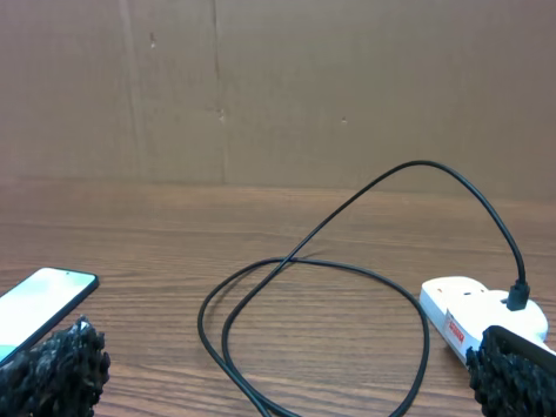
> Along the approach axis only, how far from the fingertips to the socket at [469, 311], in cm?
16.4
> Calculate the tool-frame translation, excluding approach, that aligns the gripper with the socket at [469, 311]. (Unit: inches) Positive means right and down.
(+5.3, +5.1)
